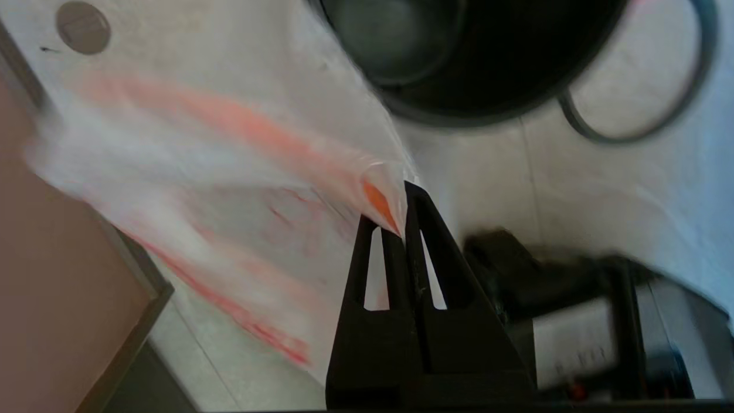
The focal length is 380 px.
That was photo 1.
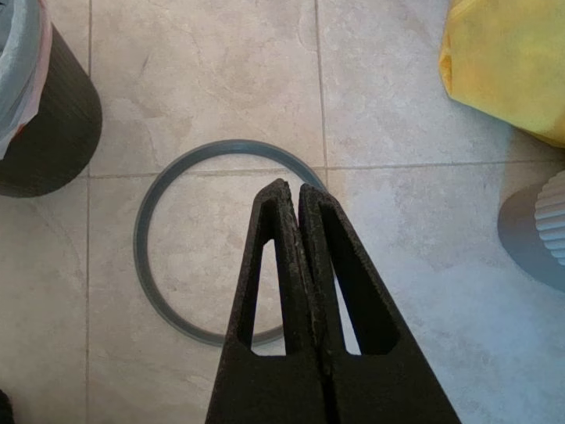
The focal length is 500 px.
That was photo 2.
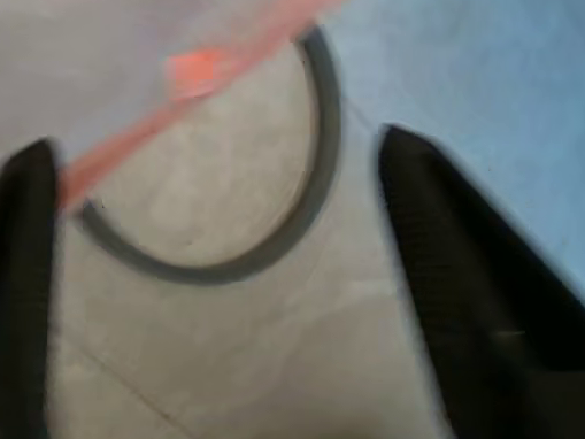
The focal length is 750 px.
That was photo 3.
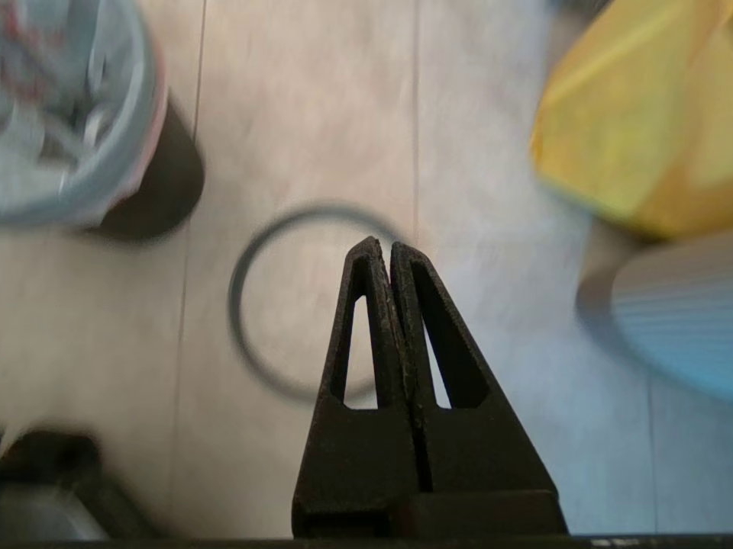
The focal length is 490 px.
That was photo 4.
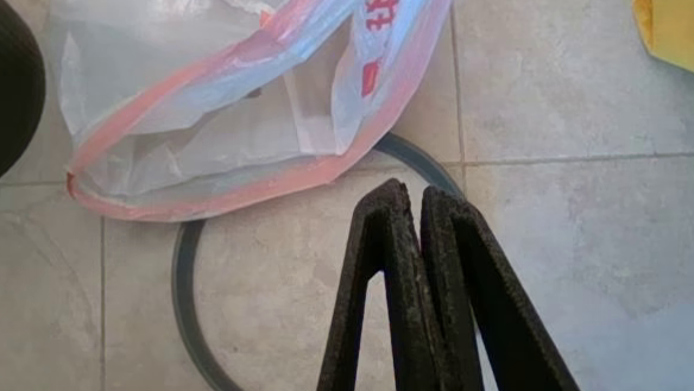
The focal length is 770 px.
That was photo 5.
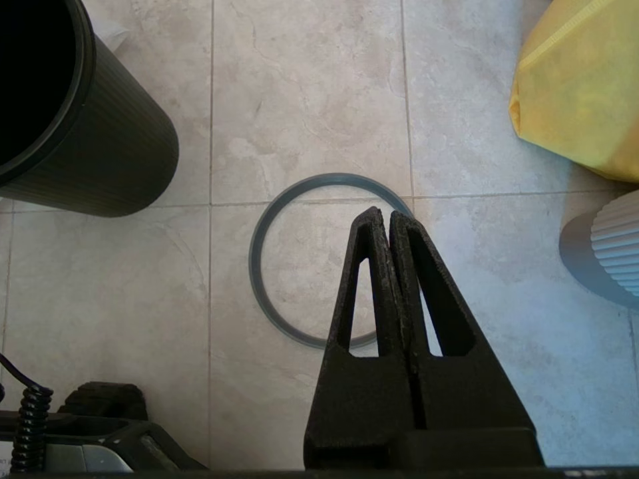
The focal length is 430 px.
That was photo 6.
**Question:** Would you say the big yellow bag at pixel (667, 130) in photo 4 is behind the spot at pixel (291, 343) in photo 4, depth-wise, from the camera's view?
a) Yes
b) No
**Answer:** b

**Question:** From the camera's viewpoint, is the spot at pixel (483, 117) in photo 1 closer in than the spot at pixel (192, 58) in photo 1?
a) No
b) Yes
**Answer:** b

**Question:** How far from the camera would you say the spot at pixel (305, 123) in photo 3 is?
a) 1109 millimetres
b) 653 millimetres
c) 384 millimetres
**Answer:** b

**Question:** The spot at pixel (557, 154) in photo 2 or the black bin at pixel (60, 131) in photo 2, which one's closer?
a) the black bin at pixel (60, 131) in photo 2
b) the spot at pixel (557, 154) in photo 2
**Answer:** a

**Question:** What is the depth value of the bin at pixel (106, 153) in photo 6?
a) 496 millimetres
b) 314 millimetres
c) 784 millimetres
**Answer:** a

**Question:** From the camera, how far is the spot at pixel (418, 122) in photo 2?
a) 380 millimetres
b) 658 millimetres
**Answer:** b

